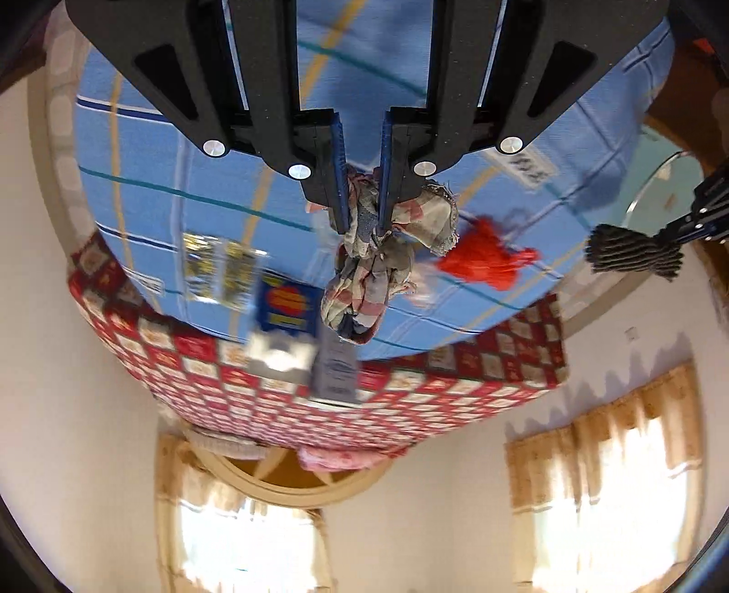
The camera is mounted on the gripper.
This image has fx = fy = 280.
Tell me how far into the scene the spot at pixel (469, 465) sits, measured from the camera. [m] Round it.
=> 2.1 m
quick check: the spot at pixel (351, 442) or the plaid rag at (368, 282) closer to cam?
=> the plaid rag at (368, 282)
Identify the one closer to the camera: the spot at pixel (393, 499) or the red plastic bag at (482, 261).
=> the red plastic bag at (482, 261)
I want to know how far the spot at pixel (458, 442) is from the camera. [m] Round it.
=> 2.4 m
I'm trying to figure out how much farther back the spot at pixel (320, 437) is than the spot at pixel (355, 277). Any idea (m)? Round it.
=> 1.3 m
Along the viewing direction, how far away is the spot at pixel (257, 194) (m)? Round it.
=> 0.2 m
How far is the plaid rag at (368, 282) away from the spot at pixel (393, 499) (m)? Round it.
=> 2.8 m
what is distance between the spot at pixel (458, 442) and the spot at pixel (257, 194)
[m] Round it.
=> 2.8 m
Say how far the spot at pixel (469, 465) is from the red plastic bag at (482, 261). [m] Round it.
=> 2.6 m
